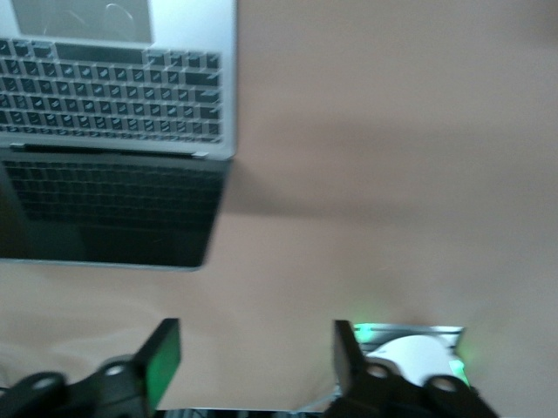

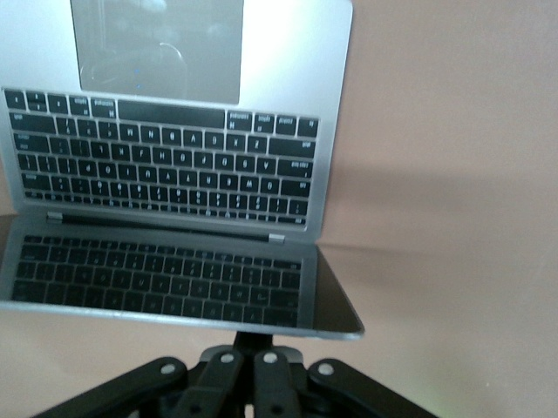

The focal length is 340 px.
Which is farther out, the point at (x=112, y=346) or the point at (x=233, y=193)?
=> That's the point at (x=112, y=346).
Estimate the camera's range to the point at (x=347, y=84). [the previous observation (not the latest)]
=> About 389 millimeters from the camera.
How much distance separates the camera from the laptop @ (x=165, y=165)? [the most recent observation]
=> 310 millimeters.
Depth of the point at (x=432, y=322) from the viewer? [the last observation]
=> The depth is 371 millimeters.
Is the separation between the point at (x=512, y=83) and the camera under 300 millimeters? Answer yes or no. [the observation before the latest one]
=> no
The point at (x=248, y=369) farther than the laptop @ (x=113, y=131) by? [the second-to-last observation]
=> Estimated 234 millimeters.
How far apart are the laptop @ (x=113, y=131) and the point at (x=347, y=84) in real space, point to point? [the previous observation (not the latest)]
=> Approximately 282 millimeters.
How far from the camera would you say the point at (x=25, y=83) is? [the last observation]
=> Estimated at 287 millimeters.
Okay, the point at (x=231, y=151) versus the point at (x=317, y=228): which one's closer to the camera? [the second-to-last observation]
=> The point at (x=231, y=151), I think.
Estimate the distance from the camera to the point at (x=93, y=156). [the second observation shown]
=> The depth is 307 millimeters.
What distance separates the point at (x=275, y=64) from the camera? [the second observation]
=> Estimated at 275 millimeters.
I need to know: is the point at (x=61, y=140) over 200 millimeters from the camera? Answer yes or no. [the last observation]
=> yes
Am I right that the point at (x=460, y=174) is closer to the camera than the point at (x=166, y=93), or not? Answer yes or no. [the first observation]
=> no
